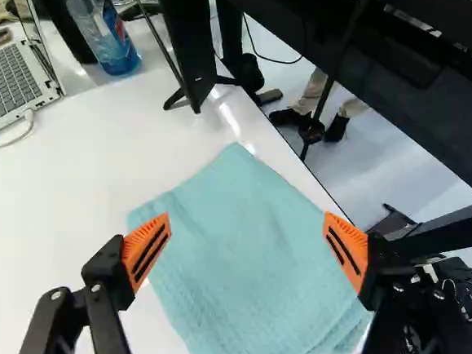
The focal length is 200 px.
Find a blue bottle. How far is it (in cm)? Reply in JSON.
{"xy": [92, 11], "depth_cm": 32.1}
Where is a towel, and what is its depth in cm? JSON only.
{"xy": [249, 284], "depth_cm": 21.4}
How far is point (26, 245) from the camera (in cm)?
24.0
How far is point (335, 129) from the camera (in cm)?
124.7
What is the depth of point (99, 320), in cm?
8.8
